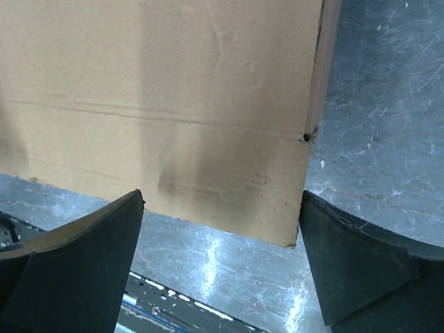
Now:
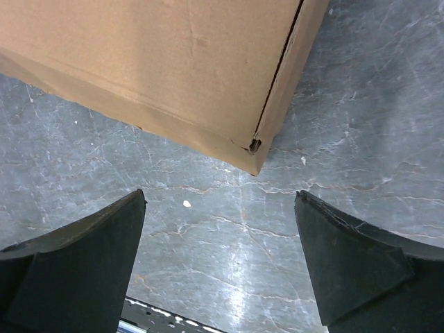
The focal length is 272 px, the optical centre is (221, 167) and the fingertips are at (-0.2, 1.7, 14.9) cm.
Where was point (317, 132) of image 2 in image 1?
[341, 140]
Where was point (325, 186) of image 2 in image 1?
[337, 191]
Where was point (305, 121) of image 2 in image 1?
[331, 128]
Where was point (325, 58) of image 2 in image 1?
[363, 72]
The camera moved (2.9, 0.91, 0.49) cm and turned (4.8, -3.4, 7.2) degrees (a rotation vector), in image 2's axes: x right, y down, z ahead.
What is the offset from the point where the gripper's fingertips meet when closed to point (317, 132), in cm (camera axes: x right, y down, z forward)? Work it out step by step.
Same point in image 1: (341, 140)
Lens distortion: small
With the camera's turn undone = (341, 140) rotated by (-4.8, 3.4, -7.2) degrees = (357, 146)
Parallax in x = 357 - 317 = 40 px
Pixels from centre = 357 - 221 = 136 px
Depth = (focal length × move right - pixels from centre × move ahead) / parallax = (272 × 2.9 - 136 × 0.49) / 40 = (788.8 - 66.64) / 40 = 722.16 / 40 = 18.1 cm
Right of the camera = (x - centre x) × depth / focal length = (317 - 221) × 18.1 / 272 = 6.4 cm
Down from the camera = (y - centre y) × depth / focal length = (132 - 167) × 18.1 / 272 = -2.3 cm
From the fingertips = (right, down, depth) - fingertips = (6.4, -2.3, 18.1) - (-0.2, 1.7, 14.9) = (6.6, -4.0, 3.2) cm
Between the fingers? no
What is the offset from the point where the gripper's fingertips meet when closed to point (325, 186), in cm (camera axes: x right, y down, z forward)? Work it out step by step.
Same point in image 1: (337, 191)
Lens distortion: small
With the camera's turn undone = (337, 191) rotated by (-4.8, 3.4, -7.2) degrees = (361, 199)
Parallax in x = 361 - 325 = 36 px
Pixels from centre = 361 - 221 = 140 px
Depth = (focal length × move right - pixels from centre × move ahead) / parallax = (272 × 2.9 - 140 × 0.49) / 36 = (788.8 - 68.6) / 36 = 720.2 / 36 = 20.0 cm
Right of the camera = (x - centre x) × depth / focal length = (325 - 221) × 20.0 / 272 = 7.6 cm
Down from the camera = (y - centre y) × depth / focal length = (186 - 167) × 20.0 / 272 = 1.4 cm
From the fingertips = (right, down, depth) - fingertips = (7.6, 1.4, 20.0) - (-0.2, 1.7, 14.9) = (7.8, -0.3, 5.1) cm
Between the fingers? no
